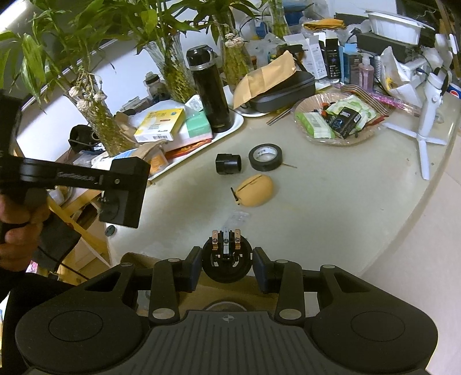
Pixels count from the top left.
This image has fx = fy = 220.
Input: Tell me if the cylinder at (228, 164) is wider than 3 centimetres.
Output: yep
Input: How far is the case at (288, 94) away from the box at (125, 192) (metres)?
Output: 0.482 metres
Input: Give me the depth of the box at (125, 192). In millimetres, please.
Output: 206 millimetres
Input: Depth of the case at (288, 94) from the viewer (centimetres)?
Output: 50.6 centimetres
